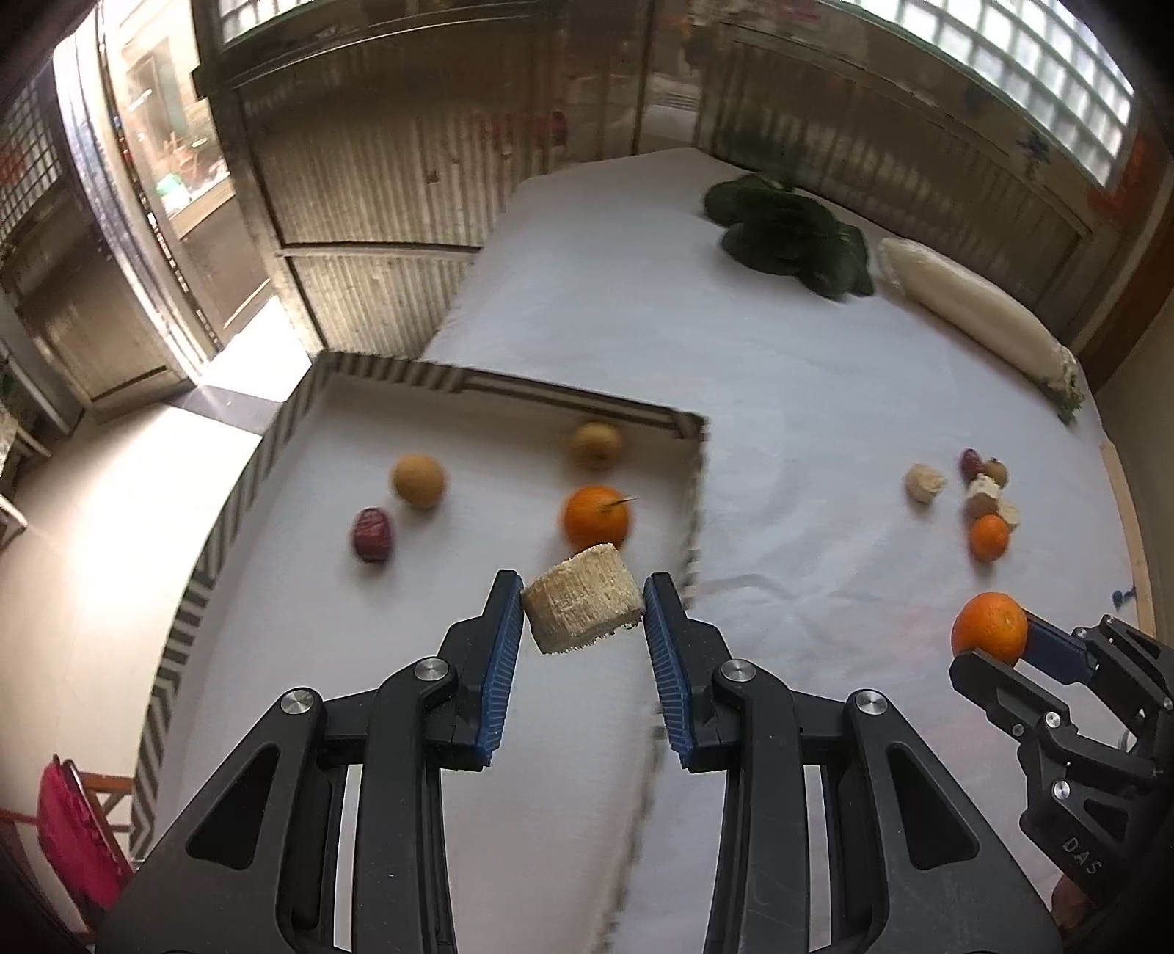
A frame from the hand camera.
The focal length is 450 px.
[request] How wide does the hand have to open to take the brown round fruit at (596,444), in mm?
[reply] My estimate is 26 millimetres.
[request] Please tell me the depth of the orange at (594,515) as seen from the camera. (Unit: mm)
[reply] The camera is 190 millimetres from the orange at (594,515).
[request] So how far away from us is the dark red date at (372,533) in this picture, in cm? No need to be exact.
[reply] Somewhere near 19 centimetres.
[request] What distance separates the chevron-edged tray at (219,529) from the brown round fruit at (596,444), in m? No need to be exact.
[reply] Roughly 0.20 metres in a straight line.
